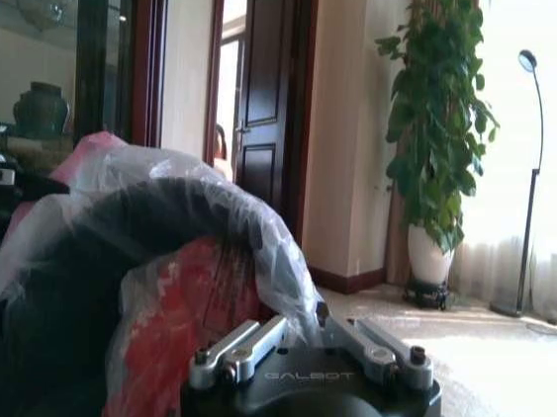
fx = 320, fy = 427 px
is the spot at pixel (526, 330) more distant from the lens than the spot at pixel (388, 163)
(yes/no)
no

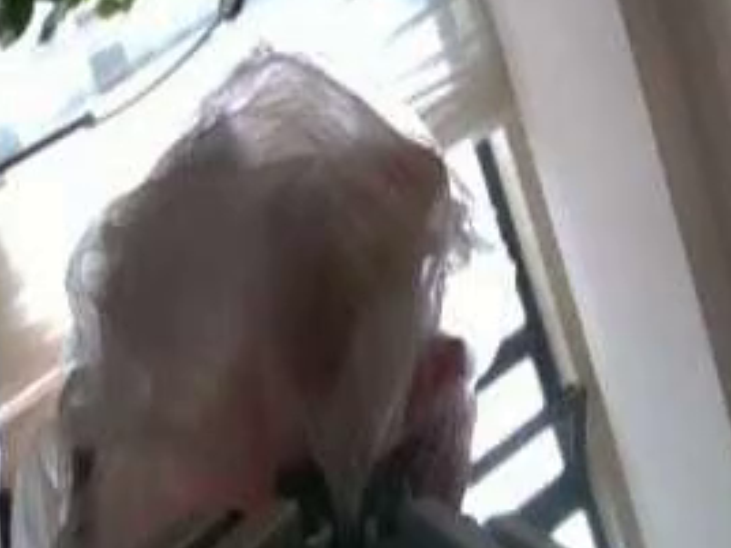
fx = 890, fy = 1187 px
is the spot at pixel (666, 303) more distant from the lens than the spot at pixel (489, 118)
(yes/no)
no

